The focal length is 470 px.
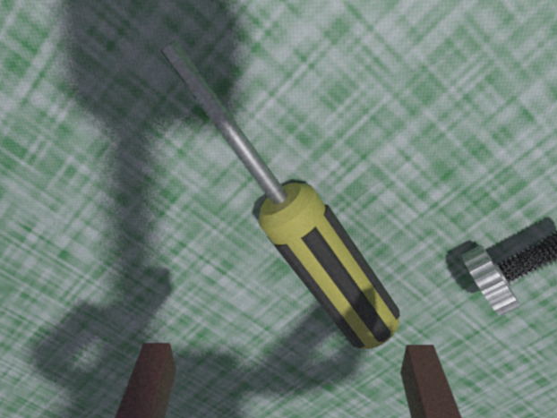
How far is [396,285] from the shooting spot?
18.2 cm

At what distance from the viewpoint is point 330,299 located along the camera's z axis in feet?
0.517

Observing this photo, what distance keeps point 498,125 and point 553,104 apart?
17 millimetres

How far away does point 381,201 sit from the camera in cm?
16.2

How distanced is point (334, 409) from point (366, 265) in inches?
3.84

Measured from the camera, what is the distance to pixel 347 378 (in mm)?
210

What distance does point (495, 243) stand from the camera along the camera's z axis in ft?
0.559

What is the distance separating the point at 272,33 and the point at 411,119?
5.0 centimetres

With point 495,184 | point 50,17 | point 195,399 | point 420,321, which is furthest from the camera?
point 195,399

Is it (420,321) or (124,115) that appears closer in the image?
(124,115)

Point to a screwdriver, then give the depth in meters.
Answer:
(304,230), 0.143 meters

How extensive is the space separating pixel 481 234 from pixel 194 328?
11.9cm

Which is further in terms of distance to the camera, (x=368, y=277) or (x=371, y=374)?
(x=371, y=374)

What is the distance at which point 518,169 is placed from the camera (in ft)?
0.508

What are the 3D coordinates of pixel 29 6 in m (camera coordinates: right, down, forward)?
(-0.070, -0.057, 0.132)

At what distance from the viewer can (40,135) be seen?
15.2 centimetres

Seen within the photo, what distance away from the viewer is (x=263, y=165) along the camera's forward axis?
0.142 meters

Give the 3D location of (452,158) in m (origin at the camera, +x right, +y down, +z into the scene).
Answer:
(0.057, -0.016, 0.153)

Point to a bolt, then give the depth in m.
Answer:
(515,267), 0.158 m
